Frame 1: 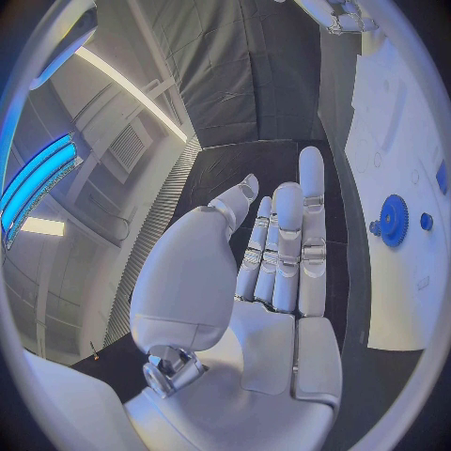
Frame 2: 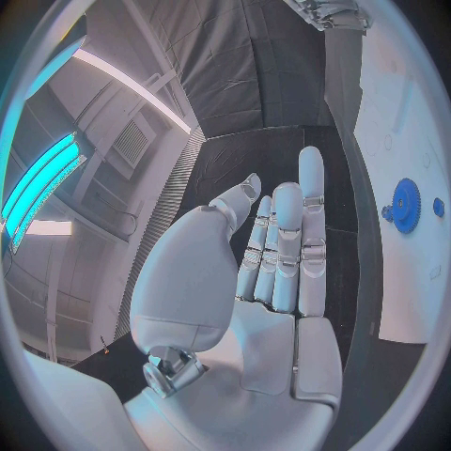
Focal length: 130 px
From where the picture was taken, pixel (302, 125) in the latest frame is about 0.9m away.
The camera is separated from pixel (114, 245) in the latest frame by 1.3m.
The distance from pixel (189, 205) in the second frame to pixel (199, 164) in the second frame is 0.4m.
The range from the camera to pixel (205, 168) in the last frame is 1.2m.
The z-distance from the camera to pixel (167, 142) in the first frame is 2.0m.
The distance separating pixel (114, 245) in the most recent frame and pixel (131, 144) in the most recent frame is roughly 1.2m.
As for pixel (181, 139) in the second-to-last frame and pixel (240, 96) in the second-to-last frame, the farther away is pixel (181, 139) in the second-to-last frame.
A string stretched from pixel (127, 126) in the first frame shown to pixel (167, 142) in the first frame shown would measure 0.8m.
